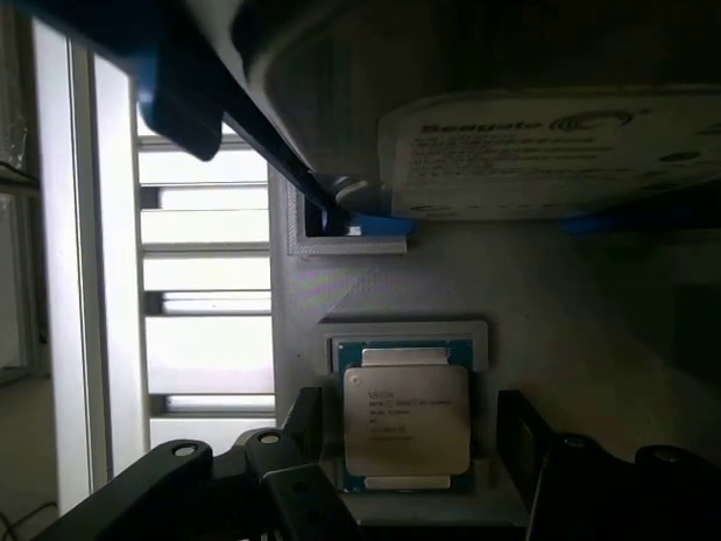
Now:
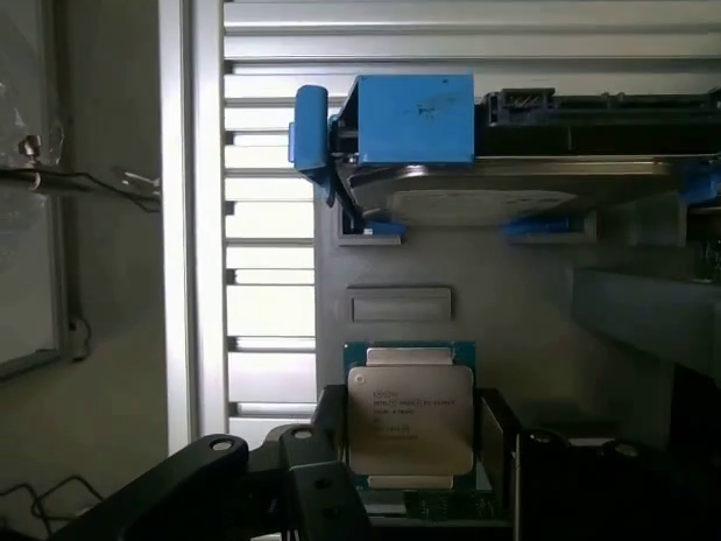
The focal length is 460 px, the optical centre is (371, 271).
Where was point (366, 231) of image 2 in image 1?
[351, 230]
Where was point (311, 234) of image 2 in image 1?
[266, 237]
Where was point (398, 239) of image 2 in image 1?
[404, 244]
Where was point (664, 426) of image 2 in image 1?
out of view
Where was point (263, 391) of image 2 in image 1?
hidden
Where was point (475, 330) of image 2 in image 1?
[524, 381]
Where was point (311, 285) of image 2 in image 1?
[267, 314]
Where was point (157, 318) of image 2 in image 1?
hidden
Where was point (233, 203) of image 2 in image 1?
[155, 191]
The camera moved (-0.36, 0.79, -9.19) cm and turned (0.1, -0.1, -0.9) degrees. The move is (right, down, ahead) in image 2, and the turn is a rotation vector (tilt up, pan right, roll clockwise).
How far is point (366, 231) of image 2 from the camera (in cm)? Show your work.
In image 1: (351, 230)
Lens distortion: small
With the camera's turn undone = (351, 230) rotated by (-0.1, 0.1, 0.9) degrees = (352, 231)
Shift in x = 352 - 366 = -14 px
Pixels from centre = 352 - 371 = -19 px
Depth = (focal length · move right - pixels from centre · move ahead) / shift = (460 · (-0.36) - (-19) · (-9.19)) / (-14) = (-165.6 - 174.61) / (-14) = -340.21 / (-14) = 24.3 cm
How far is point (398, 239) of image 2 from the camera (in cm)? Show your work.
In image 1: (404, 244)
Lens distortion: small
With the camera's turn undone = (404, 244) rotated by (-0.1, 0.1, 0.9) degrees = (405, 245)
Shift in x = 405 - 398 = 7 px, too small to triangulate
Estimated depth ≈ 24.9 cm
